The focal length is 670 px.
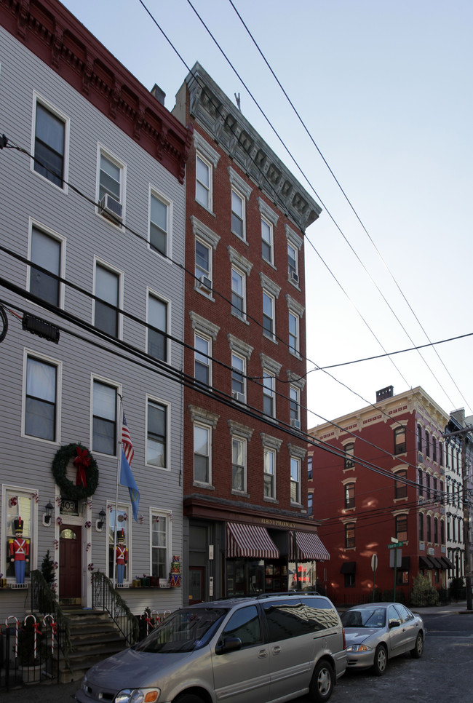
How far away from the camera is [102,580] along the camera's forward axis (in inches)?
662

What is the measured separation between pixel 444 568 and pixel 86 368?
127ft

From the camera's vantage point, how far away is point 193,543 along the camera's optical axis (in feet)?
70.0

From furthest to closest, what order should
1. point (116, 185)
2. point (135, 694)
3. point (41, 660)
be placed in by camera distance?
point (116, 185) > point (41, 660) > point (135, 694)

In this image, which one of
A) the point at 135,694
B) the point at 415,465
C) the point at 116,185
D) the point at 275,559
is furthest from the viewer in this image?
the point at 415,465

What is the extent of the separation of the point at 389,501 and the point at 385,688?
116 ft

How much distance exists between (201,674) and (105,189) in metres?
14.8

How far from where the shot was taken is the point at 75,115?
19.0 metres

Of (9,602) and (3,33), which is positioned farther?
(3,33)

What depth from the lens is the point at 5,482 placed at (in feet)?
49.1

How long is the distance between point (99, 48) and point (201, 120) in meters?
6.27

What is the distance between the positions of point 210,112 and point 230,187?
294cm

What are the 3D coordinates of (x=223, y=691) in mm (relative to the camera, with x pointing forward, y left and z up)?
(9133, 174, -4653)

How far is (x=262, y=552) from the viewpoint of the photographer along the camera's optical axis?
2316cm

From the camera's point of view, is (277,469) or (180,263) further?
(277,469)

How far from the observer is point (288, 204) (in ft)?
101

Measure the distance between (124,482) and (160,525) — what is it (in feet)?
11.7

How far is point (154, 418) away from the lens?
2048 cm

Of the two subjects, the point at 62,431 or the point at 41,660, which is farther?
the point at 62,431

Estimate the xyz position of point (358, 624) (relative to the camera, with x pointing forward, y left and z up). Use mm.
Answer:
(15078, -2752, -6153)

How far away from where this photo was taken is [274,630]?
1062 centimetres

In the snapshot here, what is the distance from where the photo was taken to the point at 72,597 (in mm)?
16422

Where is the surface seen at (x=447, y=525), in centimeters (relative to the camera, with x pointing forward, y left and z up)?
(5312, -1682, -1386)
